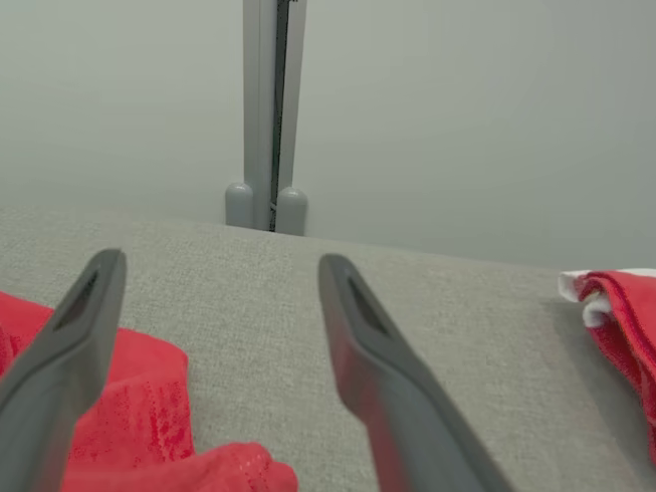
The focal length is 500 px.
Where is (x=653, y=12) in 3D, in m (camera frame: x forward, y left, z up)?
(0.486, -0.284, 0.208)

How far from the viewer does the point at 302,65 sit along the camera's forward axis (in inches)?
21.24

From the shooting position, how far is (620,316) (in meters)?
0.260

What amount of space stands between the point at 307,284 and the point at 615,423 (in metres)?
0.168

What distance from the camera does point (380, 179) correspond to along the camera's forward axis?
0.614 meters

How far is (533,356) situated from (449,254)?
38.5cm

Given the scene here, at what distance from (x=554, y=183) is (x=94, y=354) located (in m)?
0.596

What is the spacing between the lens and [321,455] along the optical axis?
0.708ft

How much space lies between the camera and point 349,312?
0.092m

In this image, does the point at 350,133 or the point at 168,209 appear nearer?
the point at 350,133

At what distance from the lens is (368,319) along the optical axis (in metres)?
0.095

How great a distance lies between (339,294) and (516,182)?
54.8 cm

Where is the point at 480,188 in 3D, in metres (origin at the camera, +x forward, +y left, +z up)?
(0.608, -0.170, 0.067)

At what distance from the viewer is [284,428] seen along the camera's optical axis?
223 mm

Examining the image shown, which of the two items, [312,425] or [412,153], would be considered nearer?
[312,425]

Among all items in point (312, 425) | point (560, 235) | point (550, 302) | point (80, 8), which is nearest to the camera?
point (312, 425)

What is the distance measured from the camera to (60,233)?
33.1 cm

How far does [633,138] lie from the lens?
556mm

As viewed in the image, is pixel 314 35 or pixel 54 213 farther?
pixel 314 35

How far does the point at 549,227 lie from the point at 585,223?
3.6 centimetres

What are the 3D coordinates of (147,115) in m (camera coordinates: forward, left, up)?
(0.583, 0.226, 0.165)

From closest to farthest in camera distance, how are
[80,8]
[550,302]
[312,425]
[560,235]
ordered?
[312,425], [550,302], [80,8], [560,235]
